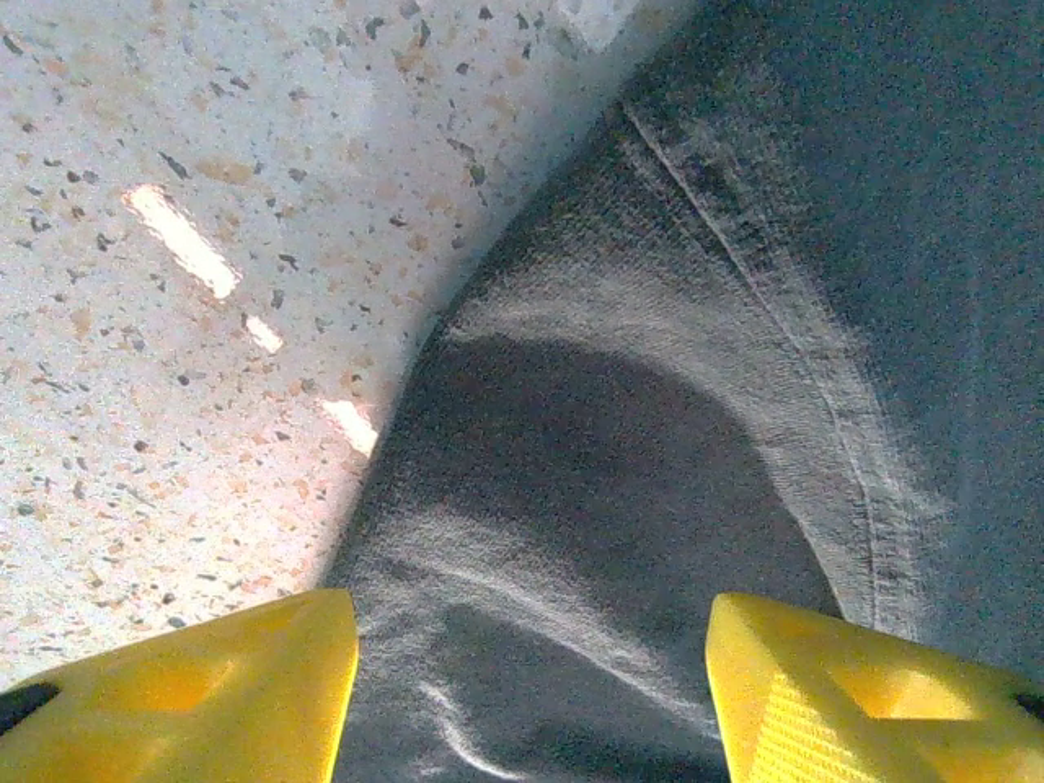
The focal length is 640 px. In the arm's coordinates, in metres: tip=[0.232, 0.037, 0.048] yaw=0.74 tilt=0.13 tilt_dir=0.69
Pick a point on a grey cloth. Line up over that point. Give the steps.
Grey cloth: at (646, 424)
Where the gripper would land: (505, 472)
Error right in the picture ≈ 0.028 m
Error up in the picture ≈ 0.008 m
Picture right, in the arm's axes = (cos(yaw), sin(yaw)) = (cos(0.74), sin(0.74)) = (0.738, 0.674)
Picture up, in the arm's axes = (-sin(yaw), cos(yaw)) = (-0.674, 0.738)
Move = error right × picture right + error up × picture up = 0.028 × (0.738, 0.674) + 0.008 × (-0.674, 0.738) = (0.015, 0.025) m
Goal = tip + move = (0.232, 0.037) + (0.015, 0.025) = (0.247, 0.062) m
Length of the move = √(0.015² + 0.025²) = 0.029 m
Already lined up (within 0.02 m)? 0.029 ≥ 0.02, so no
